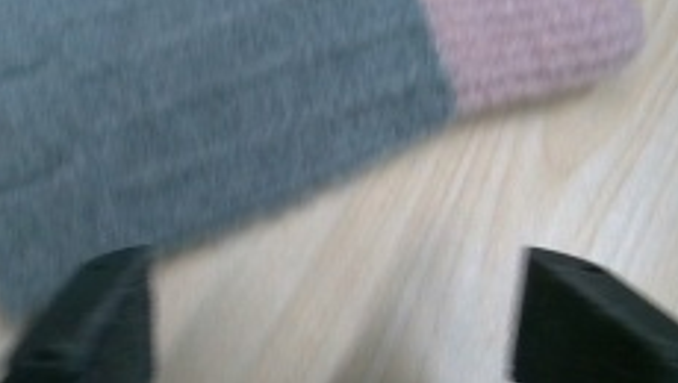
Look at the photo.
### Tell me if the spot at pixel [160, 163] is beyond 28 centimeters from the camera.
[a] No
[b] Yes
[a] No

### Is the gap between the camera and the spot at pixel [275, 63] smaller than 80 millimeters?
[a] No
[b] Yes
[a] No

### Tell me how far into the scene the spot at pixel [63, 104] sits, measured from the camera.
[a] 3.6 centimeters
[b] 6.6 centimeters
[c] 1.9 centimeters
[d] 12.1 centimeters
[d] 12.1 centimeters

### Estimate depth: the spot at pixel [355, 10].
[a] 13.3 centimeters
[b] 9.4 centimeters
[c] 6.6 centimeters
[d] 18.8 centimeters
[a] 13.3 centimeters

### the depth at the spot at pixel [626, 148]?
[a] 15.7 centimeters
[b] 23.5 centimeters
[a] 15.7 centimeters

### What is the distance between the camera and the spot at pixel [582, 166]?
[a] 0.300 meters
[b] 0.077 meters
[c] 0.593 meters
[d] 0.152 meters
[d] 0.152 meters

